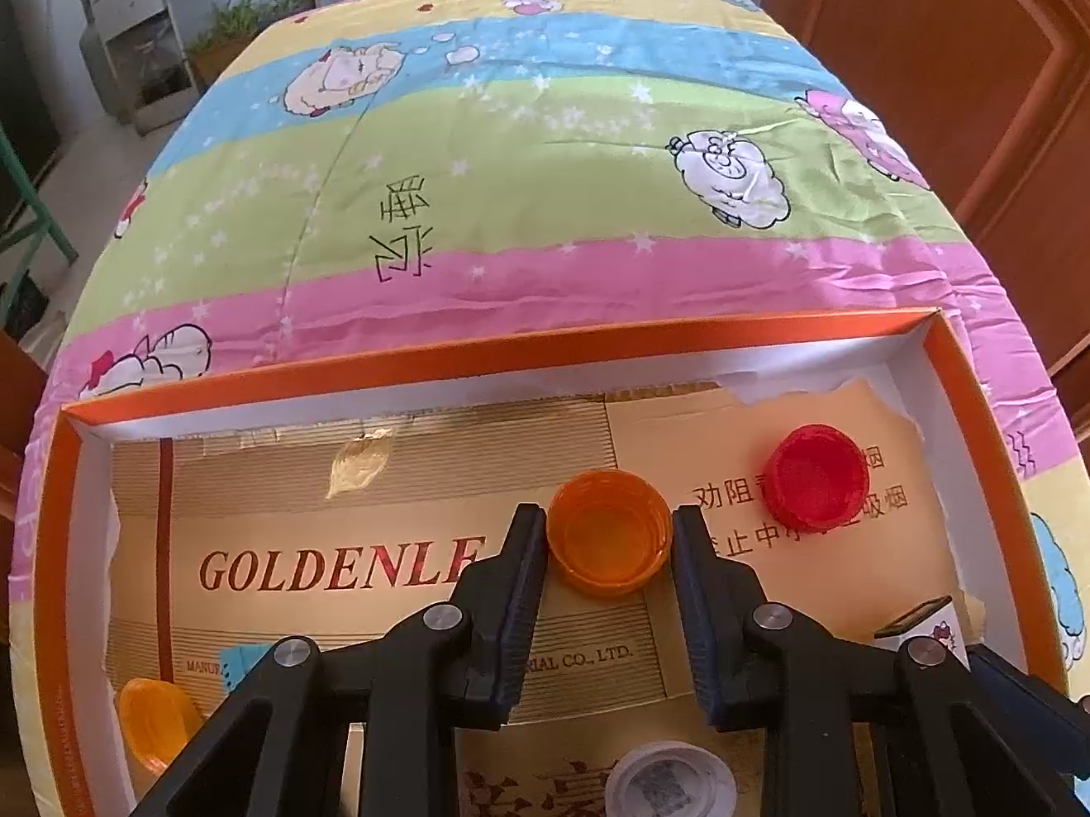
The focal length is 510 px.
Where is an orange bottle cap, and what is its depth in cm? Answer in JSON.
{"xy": [610, 534], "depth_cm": 12.3}
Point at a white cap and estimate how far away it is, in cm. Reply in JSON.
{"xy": [669, 797], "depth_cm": 9.5}
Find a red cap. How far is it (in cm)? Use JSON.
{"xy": [816, 479], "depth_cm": 13.8}
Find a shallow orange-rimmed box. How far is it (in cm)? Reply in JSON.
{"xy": [490, 363], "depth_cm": 12.6}
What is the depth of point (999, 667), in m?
0.09
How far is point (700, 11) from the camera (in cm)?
33.8
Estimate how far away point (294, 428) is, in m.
0.13
